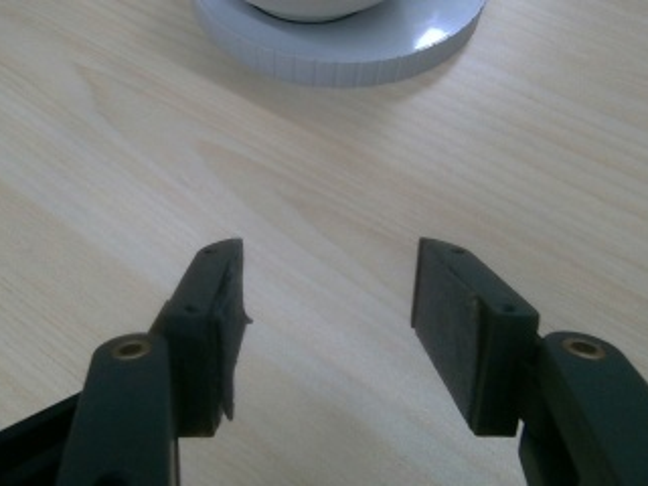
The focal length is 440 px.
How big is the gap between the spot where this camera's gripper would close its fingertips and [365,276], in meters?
0.069

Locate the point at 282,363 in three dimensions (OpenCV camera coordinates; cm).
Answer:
(-1.6, 4.4, 16.1)

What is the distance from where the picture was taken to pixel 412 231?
190mm

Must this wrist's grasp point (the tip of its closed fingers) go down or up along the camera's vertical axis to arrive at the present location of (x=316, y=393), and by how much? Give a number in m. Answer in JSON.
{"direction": "down", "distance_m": 0.047}

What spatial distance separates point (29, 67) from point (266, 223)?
0.512ft

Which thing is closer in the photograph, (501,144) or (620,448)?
(620,448)

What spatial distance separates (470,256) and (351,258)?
0.090 m

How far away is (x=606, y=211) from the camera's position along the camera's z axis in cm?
20.1

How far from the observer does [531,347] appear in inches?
2.94

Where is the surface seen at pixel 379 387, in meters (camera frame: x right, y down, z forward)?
(0.020, 0.052, 0.160)

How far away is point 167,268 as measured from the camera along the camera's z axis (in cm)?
17.4

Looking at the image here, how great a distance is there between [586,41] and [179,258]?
24.2cm

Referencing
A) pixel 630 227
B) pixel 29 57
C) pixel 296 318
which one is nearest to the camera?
pixel 296 318

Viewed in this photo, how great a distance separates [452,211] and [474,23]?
115mm

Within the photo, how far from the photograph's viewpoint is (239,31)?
21.7 cm

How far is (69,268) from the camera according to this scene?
171 millimetres

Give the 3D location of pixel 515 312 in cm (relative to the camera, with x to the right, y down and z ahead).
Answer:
(3.1, 1.1, 7.4)

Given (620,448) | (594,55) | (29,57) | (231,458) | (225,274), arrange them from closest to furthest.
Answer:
(620,448) → (225,274) → (231,458) → (29,57) → (594,55)

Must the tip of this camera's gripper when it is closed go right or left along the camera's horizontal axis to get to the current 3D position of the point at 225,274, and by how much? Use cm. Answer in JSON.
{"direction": "left", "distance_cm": 2.0}

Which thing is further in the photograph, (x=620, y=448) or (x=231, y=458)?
(x=231, y=458)

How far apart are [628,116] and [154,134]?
23.0 centimetres

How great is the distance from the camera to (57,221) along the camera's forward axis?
0.180 m

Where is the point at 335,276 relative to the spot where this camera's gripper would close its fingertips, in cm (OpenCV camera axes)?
(0.4, 0.7, 6.6)

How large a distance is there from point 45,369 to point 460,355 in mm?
148

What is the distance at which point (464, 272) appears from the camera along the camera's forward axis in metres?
0.087

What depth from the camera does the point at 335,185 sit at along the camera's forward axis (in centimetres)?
19.7
